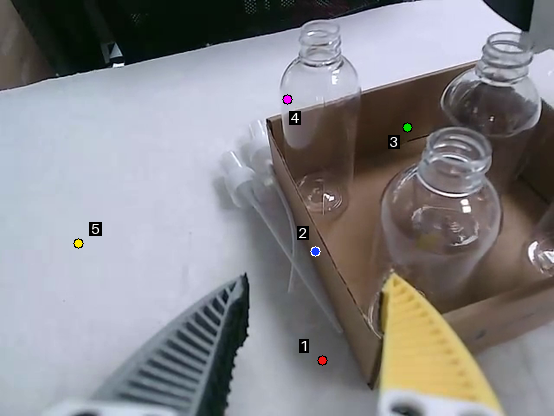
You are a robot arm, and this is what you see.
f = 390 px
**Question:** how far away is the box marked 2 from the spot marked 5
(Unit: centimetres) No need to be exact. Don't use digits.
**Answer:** fourteen centimetres

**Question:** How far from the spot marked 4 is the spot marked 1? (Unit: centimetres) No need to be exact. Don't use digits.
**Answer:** twelve centimetres

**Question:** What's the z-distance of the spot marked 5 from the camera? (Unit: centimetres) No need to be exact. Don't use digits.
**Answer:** twenty-three centimetres

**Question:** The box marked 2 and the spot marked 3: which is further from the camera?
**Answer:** the spot marked 3

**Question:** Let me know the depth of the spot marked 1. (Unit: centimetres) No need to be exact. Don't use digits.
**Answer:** eighteen centimetres

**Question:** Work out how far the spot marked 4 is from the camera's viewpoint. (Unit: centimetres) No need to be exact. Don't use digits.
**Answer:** nineteen centimetres

